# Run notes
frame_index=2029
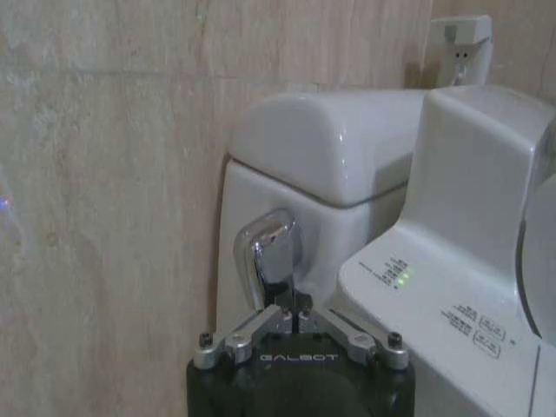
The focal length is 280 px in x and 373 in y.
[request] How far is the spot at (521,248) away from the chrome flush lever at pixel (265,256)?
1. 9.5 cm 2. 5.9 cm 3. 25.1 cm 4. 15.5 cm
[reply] 4. 15.5 cm
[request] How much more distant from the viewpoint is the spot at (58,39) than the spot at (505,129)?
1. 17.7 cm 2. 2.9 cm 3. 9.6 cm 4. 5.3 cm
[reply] 2. 2.9 cm
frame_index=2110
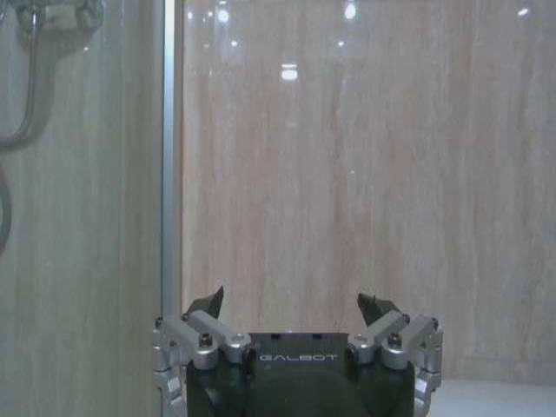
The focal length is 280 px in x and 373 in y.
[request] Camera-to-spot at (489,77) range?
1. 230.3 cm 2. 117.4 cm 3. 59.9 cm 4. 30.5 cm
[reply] 3. 59.9 cm
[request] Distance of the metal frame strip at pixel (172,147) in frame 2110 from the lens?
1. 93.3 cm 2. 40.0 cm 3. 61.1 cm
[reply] 3. 61.1 cm
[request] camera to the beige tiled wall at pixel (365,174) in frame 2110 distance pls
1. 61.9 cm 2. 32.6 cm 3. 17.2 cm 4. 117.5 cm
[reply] 1. 61.9 cm
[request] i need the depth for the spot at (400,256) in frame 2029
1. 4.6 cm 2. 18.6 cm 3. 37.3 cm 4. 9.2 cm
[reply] 2. 18.6 cm
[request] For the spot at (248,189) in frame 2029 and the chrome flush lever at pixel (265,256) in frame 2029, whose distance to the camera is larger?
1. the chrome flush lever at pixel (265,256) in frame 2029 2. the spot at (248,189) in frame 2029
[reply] 2. the spot at (248,189) in frame 2029
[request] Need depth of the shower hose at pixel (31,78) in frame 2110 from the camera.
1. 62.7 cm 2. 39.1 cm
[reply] 1. 62.7 cm
